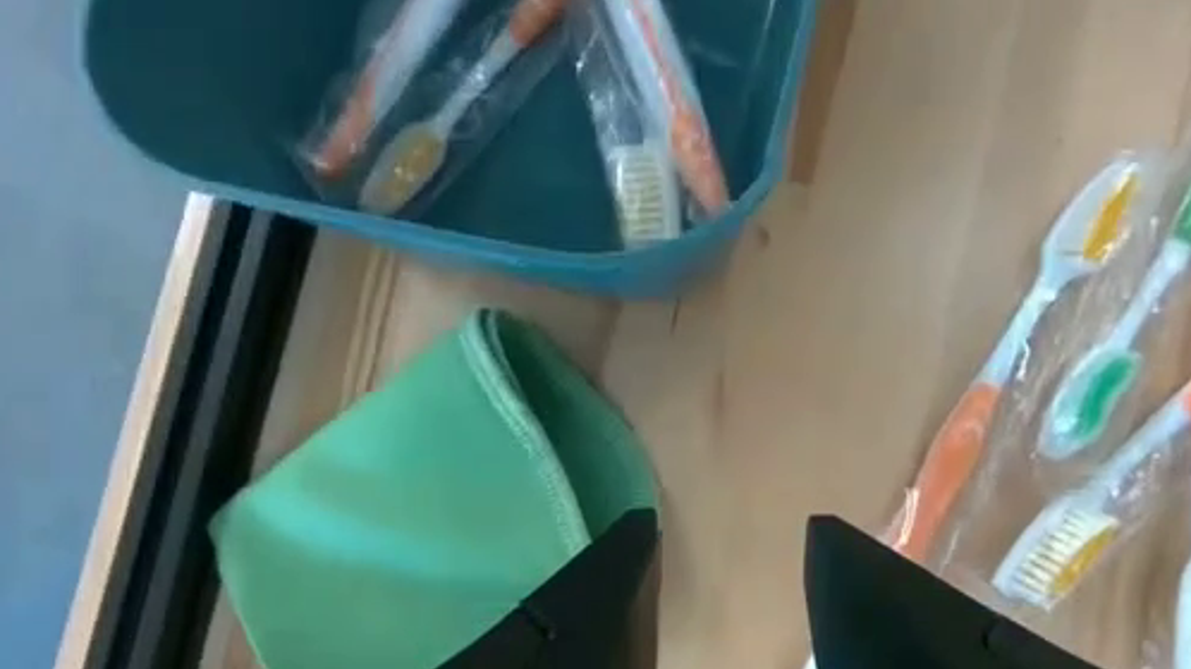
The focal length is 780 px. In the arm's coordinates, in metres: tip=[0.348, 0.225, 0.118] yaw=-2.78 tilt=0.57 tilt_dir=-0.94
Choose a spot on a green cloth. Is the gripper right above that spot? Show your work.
Green cloth: pixel (448, 493)
Spot straight below the gripper: (769, 572)
Offset right in the picture: about -0.080 m
Offset up in the picture: about 0.020 m
Picture right, in the arm's axes = (cos(yaw), sin(yaw)) = (cos(-2.78), sin(-2.78)) = (-0.935, -0.354)
Picture up, in the arm's axes = (-sin(yaw), cos(yaw)) = (0.354, -0.935)
Move = offset right * picture right + offset up * picture up = -0.080 * (-0.935, -0.354) + 0.020 * (0.354, -0.935) = (0.082, 0.010) m
Goal = tip + move = (0.348, 0.225) + (0.082, 0.010) = (0.430, 0.235) m
Distance to move = sqrt(0.082^2 + 0.010^2) = 0.083 m
Lined up (within 0.02 m)? 0.083 >= 0.02, so no
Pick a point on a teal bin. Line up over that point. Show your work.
Teal bin: pixel (214, 63)
Spot straight below the gripper: (769, 572)
Offset right in the picture: about -0.120 m
Offset up in the picture: about 0.113 m
Picture right, in the arm's axes = (cos(yaw), sin(yaw)) = (cos(-2.78), sin(-2.78)) = (-0.935, -0.354)
Picture up, in the arm's axes = (-sin(yaw), cos(yaw)) = (0.354, -0.935)
Move = offset right * picture right + offset up * picture up = -0.120 * (-0.935, -0.354) + 0.113 * (0.354, -0.935) = (0.152, -0.063) m
Goal = tip + move = (0.348, 0.225) + (0.152, -0.063) = (0.500, 0.162) m
Distance to move = sqrt(0.152^2 + (-0.063)^2) = 0.165 m
Lined up before moving (within 0.02 m)? 0.165 >= 0.02, so no
